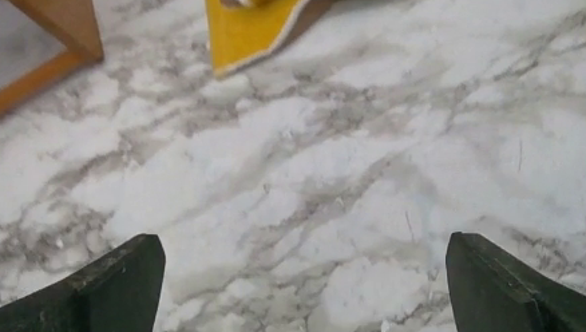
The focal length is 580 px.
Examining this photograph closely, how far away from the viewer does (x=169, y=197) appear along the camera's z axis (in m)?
0.456

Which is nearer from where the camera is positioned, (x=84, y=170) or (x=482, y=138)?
(x=482, y=138)

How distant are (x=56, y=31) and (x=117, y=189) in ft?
0.471

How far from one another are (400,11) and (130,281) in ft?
1.197

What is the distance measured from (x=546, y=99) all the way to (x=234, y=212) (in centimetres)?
22.9

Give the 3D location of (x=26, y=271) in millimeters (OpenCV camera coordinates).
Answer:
(-216, 86, 484)

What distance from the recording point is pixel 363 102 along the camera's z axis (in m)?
0.421

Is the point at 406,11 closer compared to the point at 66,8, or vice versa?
the point at 406,11

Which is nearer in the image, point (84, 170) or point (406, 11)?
point (406, 11)

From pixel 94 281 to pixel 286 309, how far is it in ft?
0.932

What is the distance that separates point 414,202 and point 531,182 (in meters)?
0.075

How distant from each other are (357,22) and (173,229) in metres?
0.213

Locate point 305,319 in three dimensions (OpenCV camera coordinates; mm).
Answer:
(9, 99, 373)

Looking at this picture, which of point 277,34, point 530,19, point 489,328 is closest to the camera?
point 489,328

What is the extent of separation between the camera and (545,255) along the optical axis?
33.0 cm

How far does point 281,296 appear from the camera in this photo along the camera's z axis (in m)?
0.386

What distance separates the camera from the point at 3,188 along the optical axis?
53.3cm

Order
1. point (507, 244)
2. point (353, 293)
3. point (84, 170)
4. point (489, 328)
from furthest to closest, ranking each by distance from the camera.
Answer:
1. point (84, 170)
2. point (353, 293)
3. point (507, 244)
4. point (489, 328)

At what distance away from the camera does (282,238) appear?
40.3 centimetres

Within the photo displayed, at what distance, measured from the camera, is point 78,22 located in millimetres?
536

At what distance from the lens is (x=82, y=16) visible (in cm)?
54.9

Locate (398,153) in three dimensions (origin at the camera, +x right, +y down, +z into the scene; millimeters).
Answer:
(72, -9, 394)

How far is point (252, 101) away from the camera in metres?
0.461
